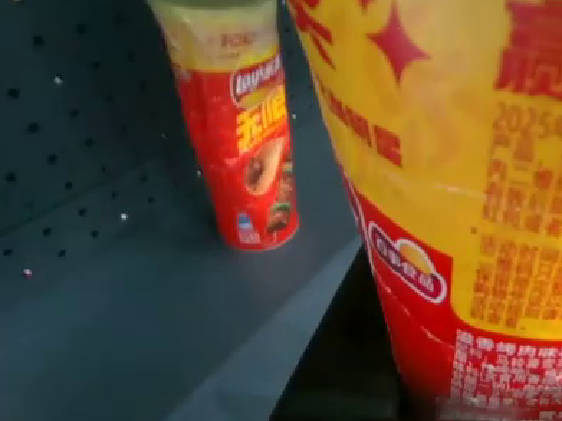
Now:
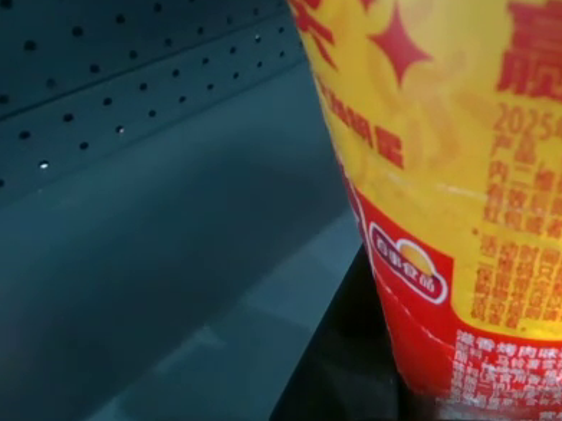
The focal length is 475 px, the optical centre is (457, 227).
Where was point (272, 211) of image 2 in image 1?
[236, 296]
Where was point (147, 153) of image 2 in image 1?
[119, 253]
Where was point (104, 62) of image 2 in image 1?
[75, 180]
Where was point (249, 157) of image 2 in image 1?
[214, 246]
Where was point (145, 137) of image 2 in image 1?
[117, 238]
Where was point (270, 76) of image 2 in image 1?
hidden
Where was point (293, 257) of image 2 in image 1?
[257, 337]
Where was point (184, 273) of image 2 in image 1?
[155, 363]
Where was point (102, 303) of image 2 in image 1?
[78, 401]
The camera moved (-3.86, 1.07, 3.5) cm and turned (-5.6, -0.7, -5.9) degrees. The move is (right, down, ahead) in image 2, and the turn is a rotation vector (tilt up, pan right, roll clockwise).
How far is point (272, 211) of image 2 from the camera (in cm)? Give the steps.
Same point in image 1: (236, 296)
Lens distortion: small
Corrected for the turn = (236, 296) rotated by (5.6, 0.7, 5.9) degrees = (241, 227)
Shift in x = 241 - 272 = -31 px
Pixels from centre = 241 - 457 = -216 px
Depth = (focal length × move right - pixels from centre × move ahead) / shift = (475 × (-3.86) - (-216) × 3.5) / (-31) = (-1833.5 - (-756)) / (-31) = -1077.5 / (-31) = 34.8 cm
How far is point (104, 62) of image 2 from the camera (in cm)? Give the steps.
Same point in image 1: (75, 180)
Lens distortion: too large to triangulate
Depth by eye ≈ 30.0 cm
